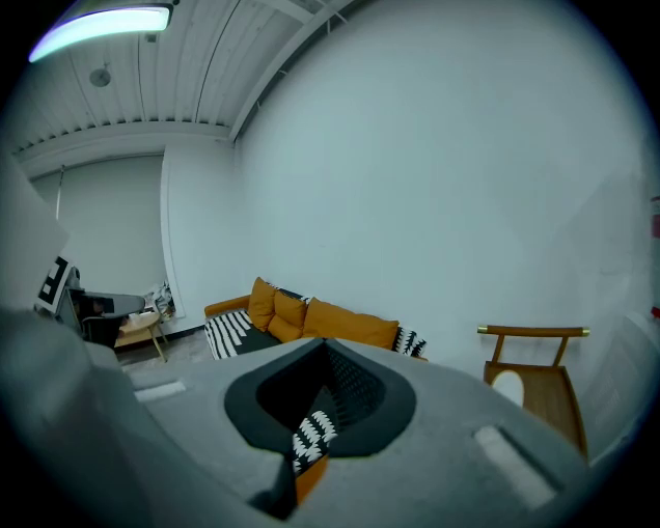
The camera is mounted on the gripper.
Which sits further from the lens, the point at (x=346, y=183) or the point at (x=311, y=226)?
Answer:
the point at (x=311, y=226)
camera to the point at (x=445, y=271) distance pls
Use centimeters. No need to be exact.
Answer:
49 cm
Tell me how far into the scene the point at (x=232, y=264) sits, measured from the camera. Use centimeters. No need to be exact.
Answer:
191 cm
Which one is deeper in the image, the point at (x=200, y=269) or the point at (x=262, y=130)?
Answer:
the point at (x=200, y=269)
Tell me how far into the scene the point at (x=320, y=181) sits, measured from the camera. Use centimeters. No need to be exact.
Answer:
82 cm
